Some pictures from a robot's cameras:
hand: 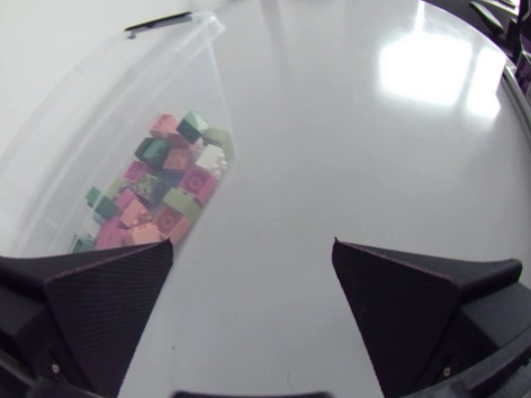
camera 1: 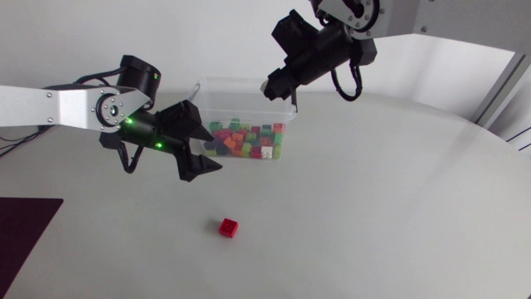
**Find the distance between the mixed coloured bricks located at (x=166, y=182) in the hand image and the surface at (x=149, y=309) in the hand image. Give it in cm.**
about 14.8 cm

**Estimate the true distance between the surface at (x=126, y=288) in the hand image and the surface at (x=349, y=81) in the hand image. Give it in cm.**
about 40.2 cm

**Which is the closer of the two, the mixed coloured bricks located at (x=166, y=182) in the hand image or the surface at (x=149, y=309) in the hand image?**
the surface at (x=149, y=309) in the hand image

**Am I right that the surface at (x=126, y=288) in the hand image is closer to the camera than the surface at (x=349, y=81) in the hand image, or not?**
yes

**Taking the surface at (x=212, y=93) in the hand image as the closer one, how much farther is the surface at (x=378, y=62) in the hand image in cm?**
about 14.8 cm

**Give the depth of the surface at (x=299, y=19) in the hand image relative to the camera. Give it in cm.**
about 51.5 cm

